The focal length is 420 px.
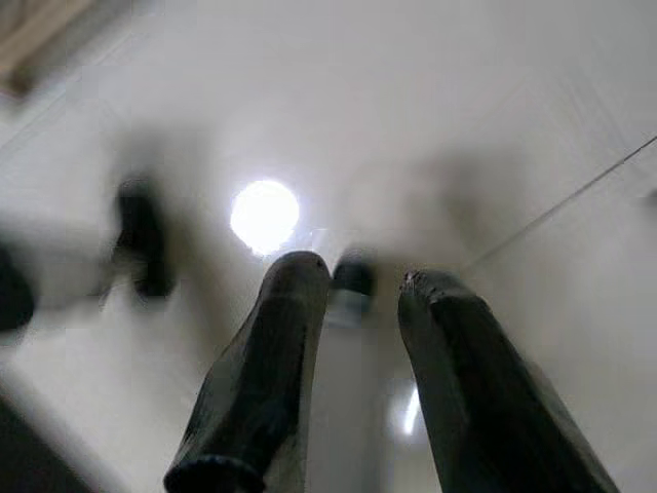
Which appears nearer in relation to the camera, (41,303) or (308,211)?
(41,303)

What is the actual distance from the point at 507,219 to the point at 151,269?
53.6 centimetres

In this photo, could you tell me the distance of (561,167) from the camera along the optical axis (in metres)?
0.587

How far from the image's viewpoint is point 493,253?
1.998 ft

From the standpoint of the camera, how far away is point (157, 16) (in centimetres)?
58.7

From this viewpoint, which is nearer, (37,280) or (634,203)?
(37,280)

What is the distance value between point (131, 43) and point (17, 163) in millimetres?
267

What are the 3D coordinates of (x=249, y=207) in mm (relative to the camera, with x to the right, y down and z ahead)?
(-118, -51, 630)

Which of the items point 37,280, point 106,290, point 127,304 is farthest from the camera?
point 127,304

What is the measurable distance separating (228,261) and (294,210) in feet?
0.432

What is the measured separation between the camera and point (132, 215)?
627mm

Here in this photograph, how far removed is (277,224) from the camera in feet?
2.068

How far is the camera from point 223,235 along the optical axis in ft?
2.097

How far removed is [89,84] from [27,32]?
4.02 inches

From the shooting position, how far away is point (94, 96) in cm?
61.8

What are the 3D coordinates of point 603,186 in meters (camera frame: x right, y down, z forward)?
(0.393, -0.079, 0.588)

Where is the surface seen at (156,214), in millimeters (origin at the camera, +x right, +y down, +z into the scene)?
(-264, -42, 640)

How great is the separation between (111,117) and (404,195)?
1.488ft

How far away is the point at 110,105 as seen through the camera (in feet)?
2.027

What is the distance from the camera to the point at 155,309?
2.181 ft

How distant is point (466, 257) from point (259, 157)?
0.340 m

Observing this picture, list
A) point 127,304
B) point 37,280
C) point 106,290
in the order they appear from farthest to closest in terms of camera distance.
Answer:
point 127,304 → point 106,290 → point 37,280
